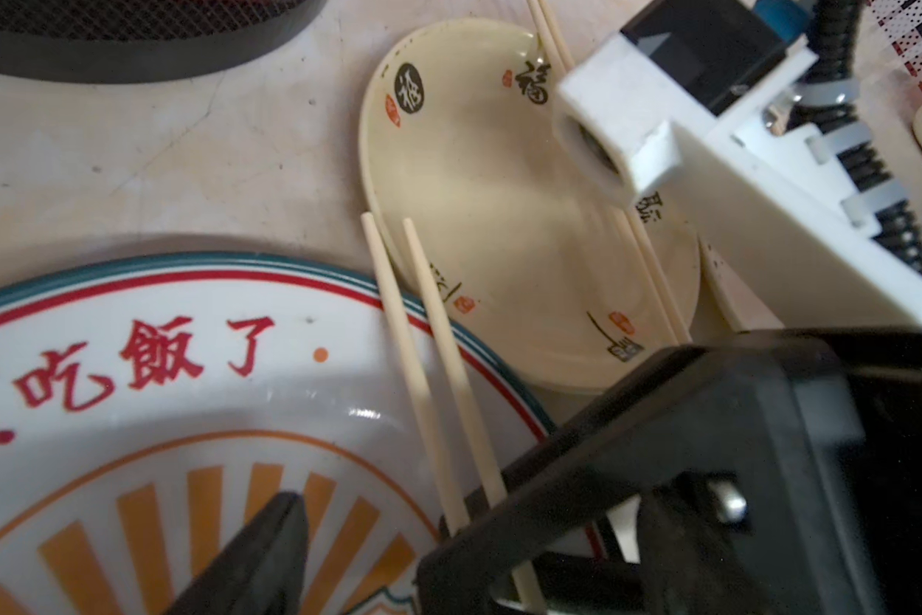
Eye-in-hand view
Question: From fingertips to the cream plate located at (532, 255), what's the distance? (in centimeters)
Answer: around 10.7 cm

